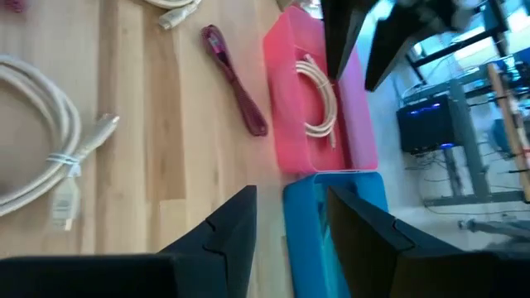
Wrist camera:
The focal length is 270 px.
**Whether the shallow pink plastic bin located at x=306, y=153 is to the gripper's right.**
yes

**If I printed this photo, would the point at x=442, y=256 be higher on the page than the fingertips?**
no

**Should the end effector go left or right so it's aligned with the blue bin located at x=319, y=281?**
right

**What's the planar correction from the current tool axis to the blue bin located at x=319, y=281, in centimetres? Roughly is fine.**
right: 5 cm; down: 22 cm

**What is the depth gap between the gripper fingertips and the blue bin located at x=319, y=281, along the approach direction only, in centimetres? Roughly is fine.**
about 16 cm

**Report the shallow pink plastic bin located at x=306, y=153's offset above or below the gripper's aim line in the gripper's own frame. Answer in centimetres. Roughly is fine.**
down: 7 cm

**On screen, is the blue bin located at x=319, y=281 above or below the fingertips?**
below

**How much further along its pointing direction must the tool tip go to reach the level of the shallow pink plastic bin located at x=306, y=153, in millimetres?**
about 235 mm

